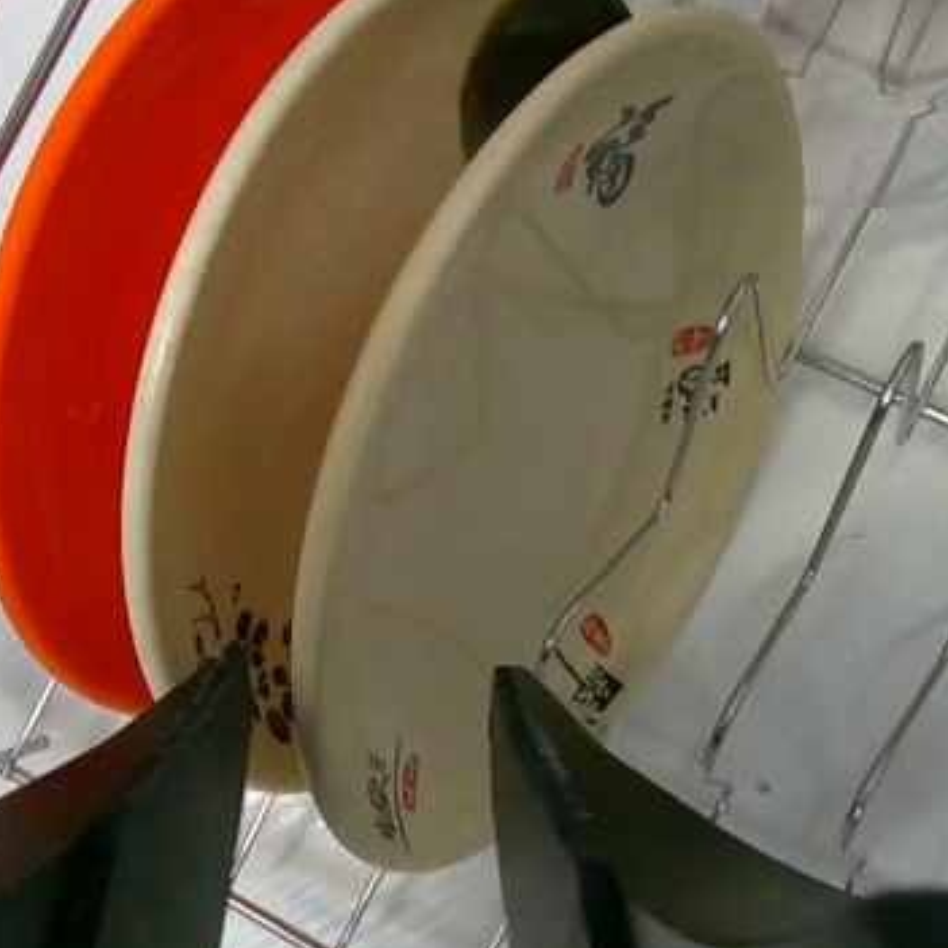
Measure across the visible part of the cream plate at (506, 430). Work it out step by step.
True span ≈ 14.1 cm
Opposite edges: (355, 852), (738, 23)
Span in the image = sqrt((738 - 355)^2 + (852 - 23)^2) = 913 px
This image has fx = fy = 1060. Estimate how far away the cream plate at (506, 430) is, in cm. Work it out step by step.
Depth = focal length * true span / span in the image = 1060 * 14.1 / 913 = 16.4 cm
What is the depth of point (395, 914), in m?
0.260
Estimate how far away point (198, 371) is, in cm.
13.4
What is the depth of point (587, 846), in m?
0.084
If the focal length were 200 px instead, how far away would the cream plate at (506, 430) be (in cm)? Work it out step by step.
Depth = focal length * true span / span in the image = 200 * 14.1 / 913 = 3.1 cm
